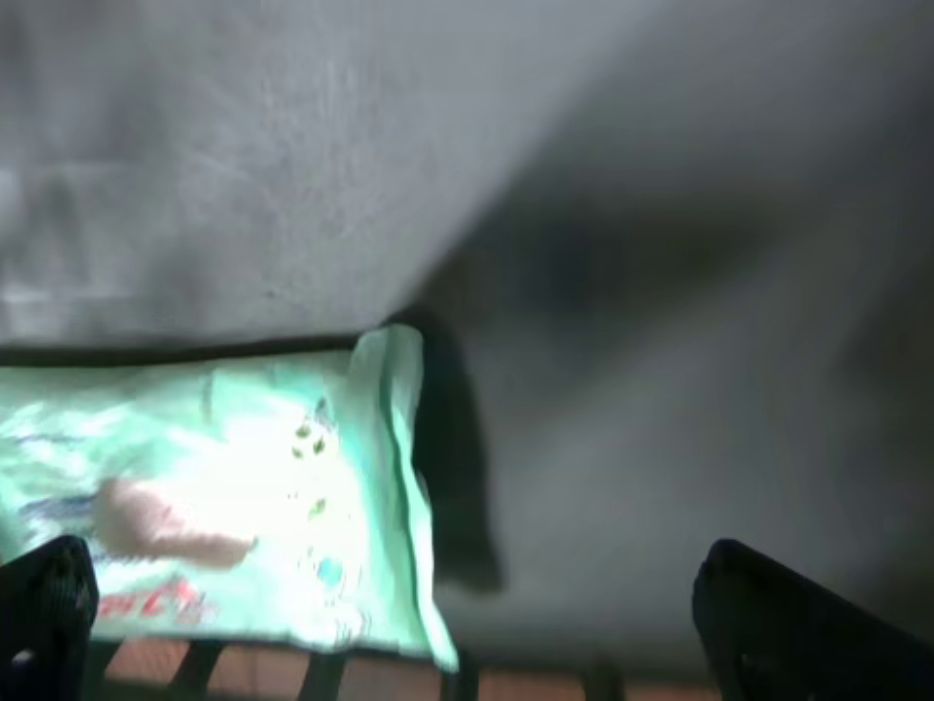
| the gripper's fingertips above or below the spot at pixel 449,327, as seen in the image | below |
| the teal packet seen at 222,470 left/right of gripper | left |
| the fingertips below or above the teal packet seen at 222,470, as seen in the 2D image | below |
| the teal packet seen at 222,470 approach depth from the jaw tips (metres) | 0.046 |
